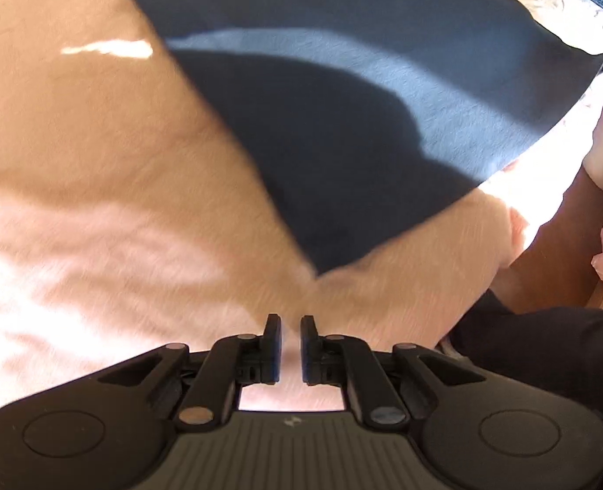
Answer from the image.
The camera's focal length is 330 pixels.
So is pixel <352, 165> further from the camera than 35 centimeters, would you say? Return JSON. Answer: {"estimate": false}
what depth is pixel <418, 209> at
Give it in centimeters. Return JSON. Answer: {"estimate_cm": 20.5}
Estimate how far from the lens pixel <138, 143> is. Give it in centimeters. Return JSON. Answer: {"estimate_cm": 21.5}
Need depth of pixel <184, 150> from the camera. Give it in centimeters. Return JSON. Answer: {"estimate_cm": 21.3}
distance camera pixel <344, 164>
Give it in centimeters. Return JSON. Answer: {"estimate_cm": 21.0}
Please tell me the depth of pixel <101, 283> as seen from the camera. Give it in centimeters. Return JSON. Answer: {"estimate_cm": 19.1}
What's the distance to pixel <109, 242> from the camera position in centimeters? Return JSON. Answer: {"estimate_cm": 19.7}
